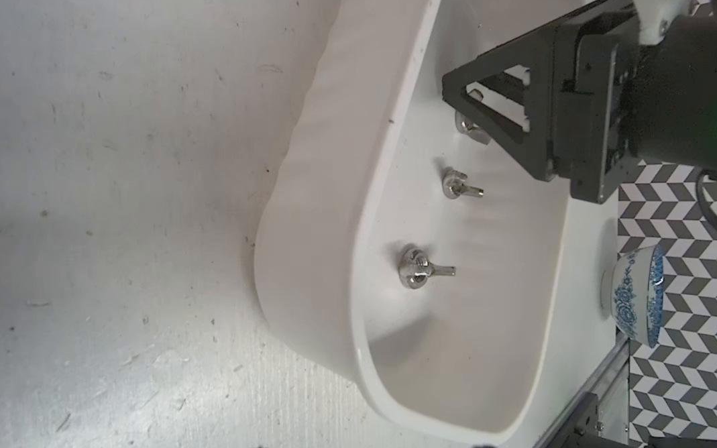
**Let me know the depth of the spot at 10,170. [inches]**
Its depth is about 4.4 in.

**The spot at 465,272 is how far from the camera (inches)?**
It's 10.4 in away.

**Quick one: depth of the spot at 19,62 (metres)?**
It's about 0.110 m away.

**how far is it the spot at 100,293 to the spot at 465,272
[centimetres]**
roughly 19.2 cm

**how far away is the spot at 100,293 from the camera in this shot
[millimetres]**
131 mm from the camera.

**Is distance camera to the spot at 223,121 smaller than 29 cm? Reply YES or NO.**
YES

